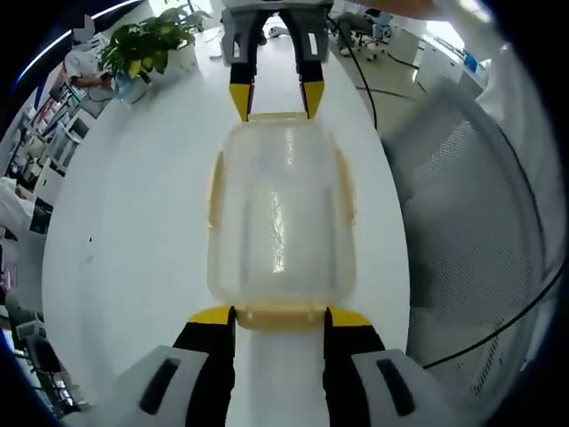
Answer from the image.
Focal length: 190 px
Range to the spot at pixel <252, 224> in inches? No need to be exact. 7 inches
So how far away from us is the spot at pixel <421, 320> in this picture in inches? No need to be exact. 7 inches
Please determine how far apart the spot at pixel <241, 292> and the spot at pixel <385, 293> are. Report lengths in inches. No need to be exact. 6 inches
